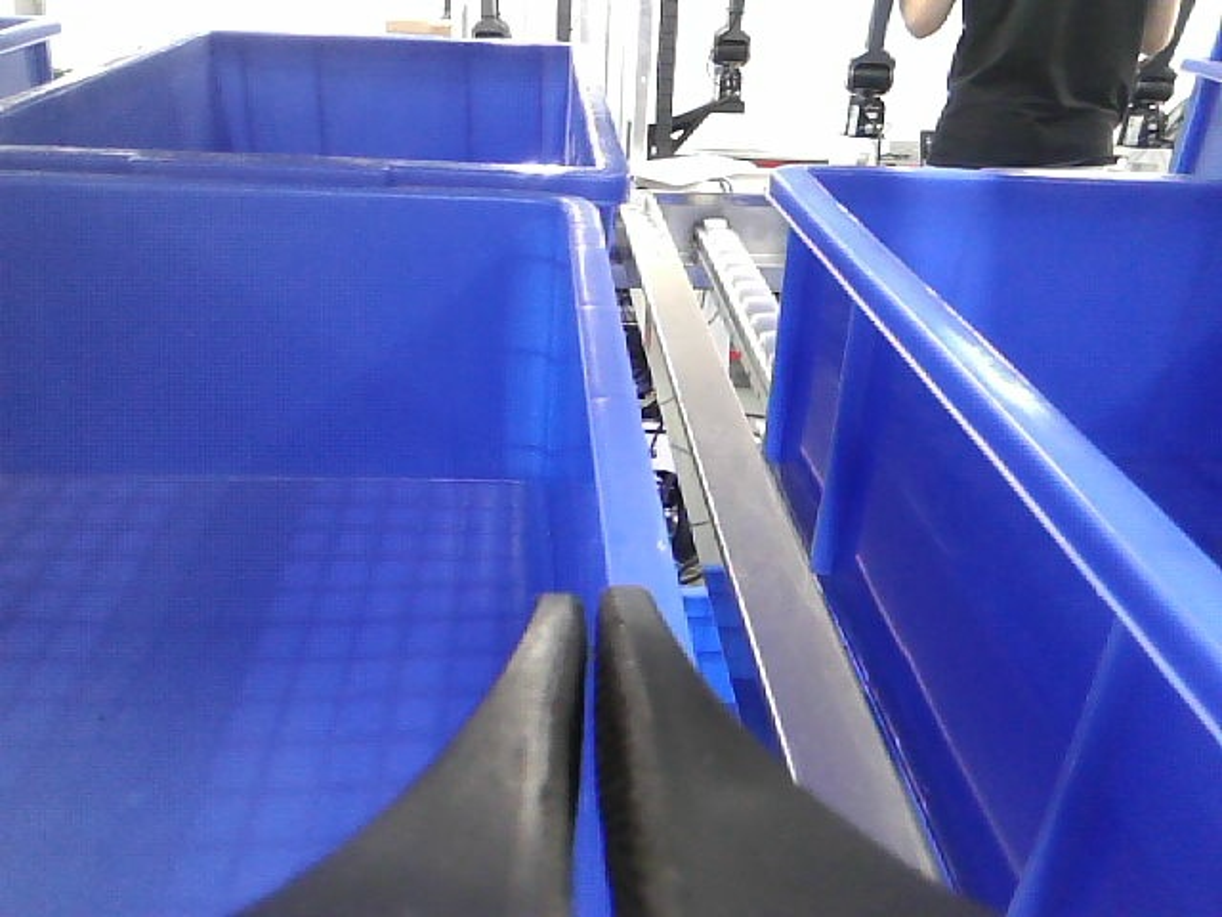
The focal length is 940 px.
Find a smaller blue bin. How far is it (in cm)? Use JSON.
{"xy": [302, 109], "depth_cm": 84.1}
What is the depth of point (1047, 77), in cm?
173.8
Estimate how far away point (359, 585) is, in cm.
42.2
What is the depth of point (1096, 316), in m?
0.523
